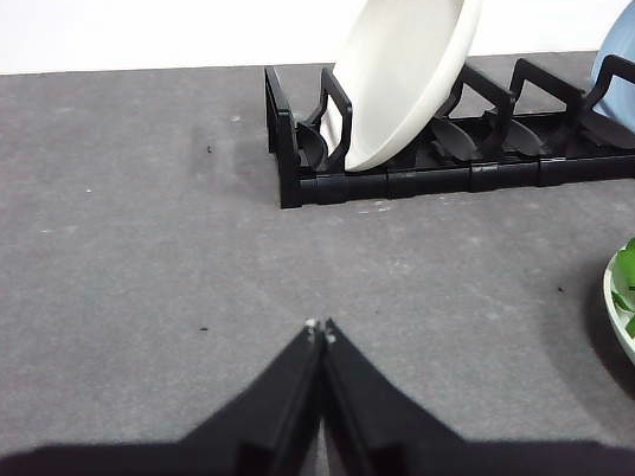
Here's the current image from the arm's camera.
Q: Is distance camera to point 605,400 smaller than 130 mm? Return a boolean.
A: False
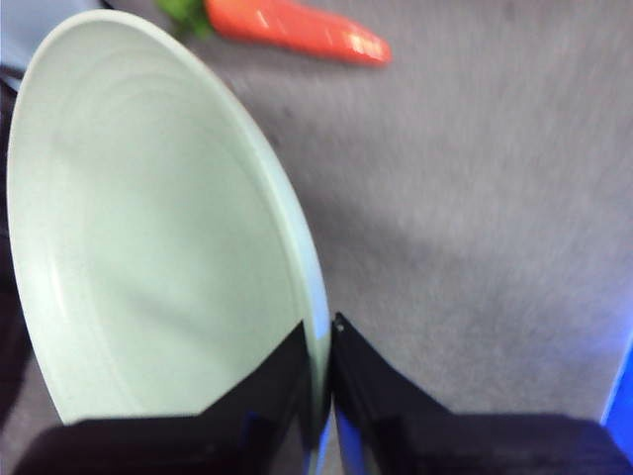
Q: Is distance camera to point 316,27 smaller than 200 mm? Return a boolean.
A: False
